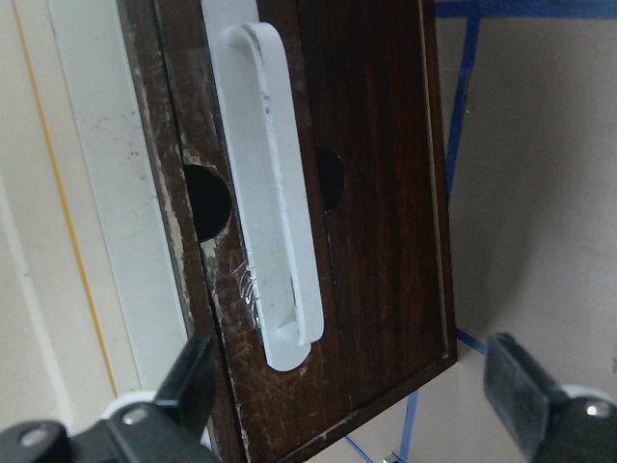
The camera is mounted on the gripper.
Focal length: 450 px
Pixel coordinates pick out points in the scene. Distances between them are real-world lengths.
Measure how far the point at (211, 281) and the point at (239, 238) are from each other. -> The actual distance between the point at (211, 281) and the point at (239, 238) is close to 0.026 m.
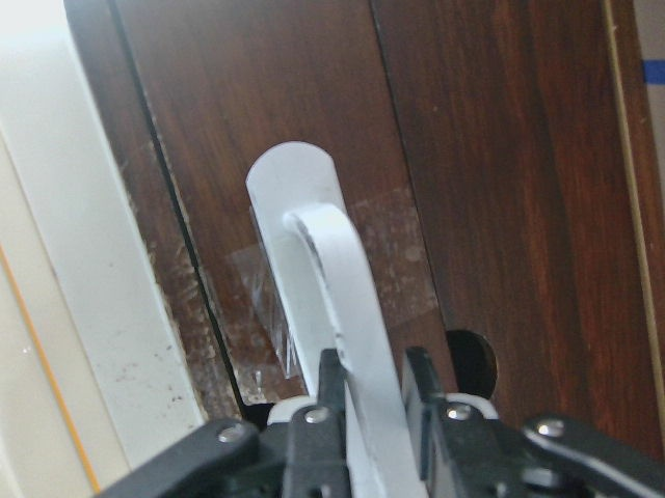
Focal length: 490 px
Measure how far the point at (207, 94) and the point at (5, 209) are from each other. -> The actual distance between the point at (207, 94) and the point at (5, 209) is close to 0.069 m.
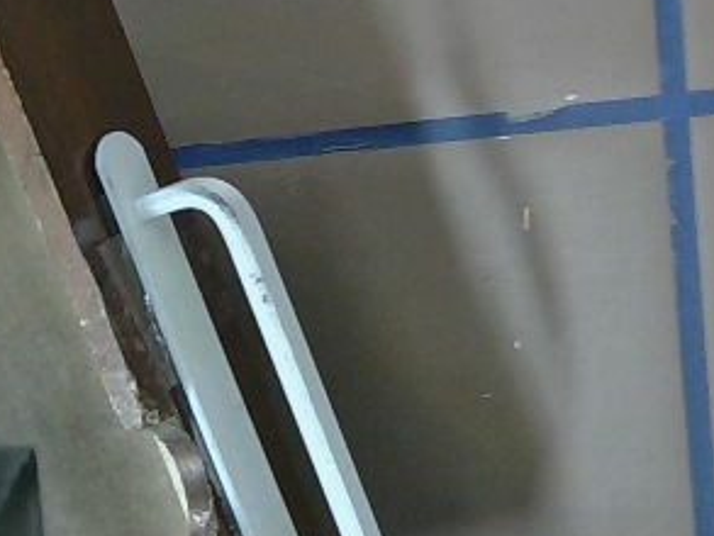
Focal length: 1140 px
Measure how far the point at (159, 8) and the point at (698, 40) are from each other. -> The actual distance between the point at (159, 8) and the point at (698, 40) is close to 0.218 m.
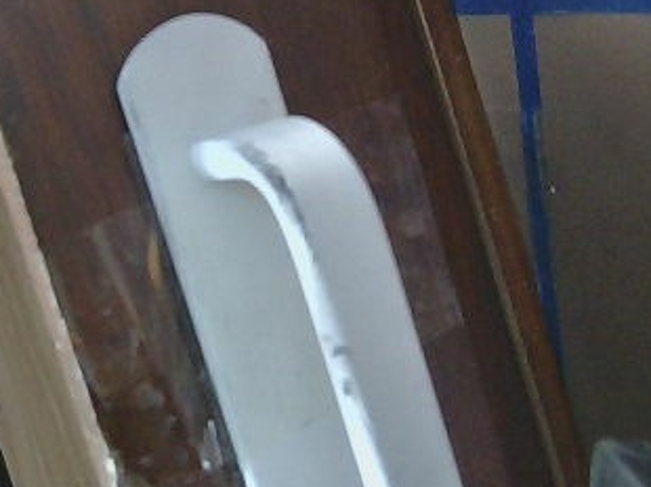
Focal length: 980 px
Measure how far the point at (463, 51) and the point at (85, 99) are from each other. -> The actual distance between the point at (463, 51) and the point at (85, 99) is close to 0.201 m.
